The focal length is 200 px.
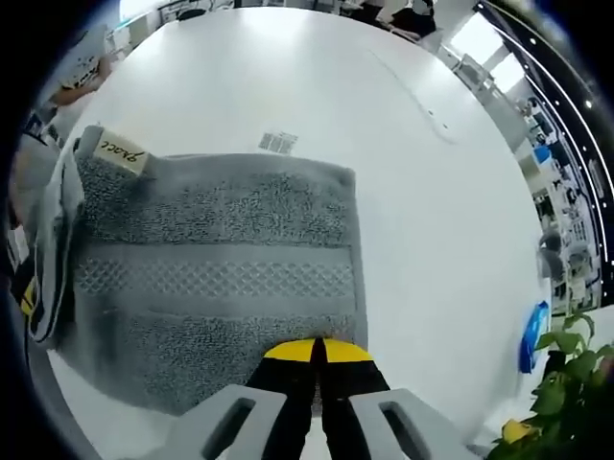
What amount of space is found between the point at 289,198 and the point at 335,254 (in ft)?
0.133

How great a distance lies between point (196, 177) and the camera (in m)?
0.103

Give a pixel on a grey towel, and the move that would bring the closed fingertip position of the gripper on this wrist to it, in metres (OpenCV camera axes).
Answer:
(211, 258), offset (-0.064, -0.047, -0.033)

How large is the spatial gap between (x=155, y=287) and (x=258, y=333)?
6.2 centimetres

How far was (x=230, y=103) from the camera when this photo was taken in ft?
0.502

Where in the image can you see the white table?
(288,68)

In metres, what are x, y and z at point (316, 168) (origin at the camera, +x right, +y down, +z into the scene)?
(0.001, -0.047, 0.121)

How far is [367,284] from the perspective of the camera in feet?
0.466

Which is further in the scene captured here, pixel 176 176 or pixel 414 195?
pixel 414 195

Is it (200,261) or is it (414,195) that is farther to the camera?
(414,195)

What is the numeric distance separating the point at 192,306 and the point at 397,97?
350mm

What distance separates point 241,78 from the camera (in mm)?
167

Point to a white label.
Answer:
(122, 152)

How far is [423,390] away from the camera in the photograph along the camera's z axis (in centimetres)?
13.1

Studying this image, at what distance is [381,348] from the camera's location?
0.132m

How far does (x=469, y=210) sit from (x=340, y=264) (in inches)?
8.50

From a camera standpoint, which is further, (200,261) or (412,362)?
(412,362)

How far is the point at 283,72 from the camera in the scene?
18.5cm

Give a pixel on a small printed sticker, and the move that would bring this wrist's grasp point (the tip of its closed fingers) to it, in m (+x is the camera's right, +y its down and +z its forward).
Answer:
[278, 143], offset (-0.041, -0.138, 0.025)

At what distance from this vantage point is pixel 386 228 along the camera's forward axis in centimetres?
15.8

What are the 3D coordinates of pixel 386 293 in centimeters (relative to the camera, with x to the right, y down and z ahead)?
(5.4, 3.9, 14.4)
